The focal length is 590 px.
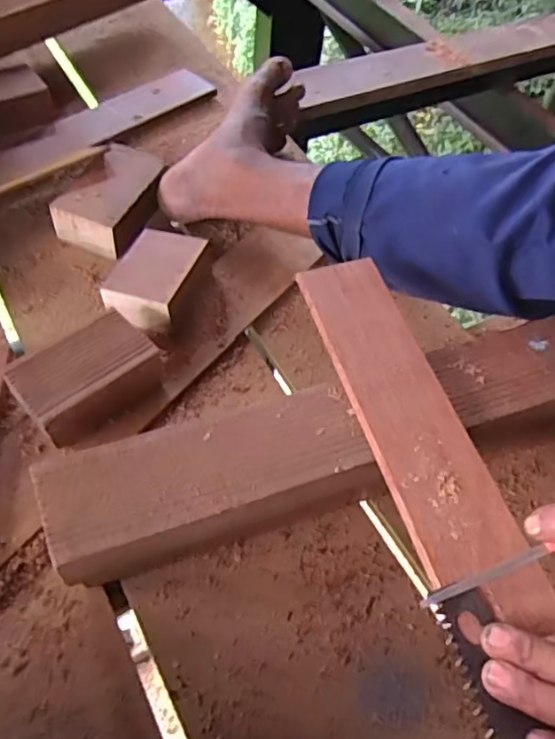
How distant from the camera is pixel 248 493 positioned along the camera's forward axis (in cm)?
38.2

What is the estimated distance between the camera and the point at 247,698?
1.277 ft

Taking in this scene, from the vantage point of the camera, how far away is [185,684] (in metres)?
0.390

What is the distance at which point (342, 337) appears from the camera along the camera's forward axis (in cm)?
44.3

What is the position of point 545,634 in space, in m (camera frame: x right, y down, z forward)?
(0.150, 0.149, 0.333)

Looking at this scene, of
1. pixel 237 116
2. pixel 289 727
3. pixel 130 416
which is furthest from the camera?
pixel 237 116

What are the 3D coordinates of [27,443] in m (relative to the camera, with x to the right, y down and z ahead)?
(-0.196, 0.058, 0.465)

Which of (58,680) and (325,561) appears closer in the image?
(58,680)

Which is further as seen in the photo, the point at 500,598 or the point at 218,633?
the point at 218,633

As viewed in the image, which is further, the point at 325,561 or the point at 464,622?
the point at 325,561

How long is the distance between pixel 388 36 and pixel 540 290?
1.009 meters

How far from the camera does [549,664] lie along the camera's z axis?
307 millimetres

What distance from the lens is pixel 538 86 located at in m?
1.137

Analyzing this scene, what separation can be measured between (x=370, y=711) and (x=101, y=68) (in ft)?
2.581

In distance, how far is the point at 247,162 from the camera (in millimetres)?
572

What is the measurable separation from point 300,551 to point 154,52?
684 mm

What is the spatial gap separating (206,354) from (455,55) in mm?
701

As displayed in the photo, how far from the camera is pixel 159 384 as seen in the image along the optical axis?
503 mm

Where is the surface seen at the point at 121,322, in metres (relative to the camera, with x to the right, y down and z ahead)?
(-0.128, -0.038, 0.486)

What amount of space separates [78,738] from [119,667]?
0.146 ft

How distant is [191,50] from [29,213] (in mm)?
369

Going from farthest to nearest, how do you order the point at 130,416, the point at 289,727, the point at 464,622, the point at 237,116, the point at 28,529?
the point at 237,116
the point at 130,416
the point at 28,529
the point at 289,727
the point at 464,622

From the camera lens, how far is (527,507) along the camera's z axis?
488mm
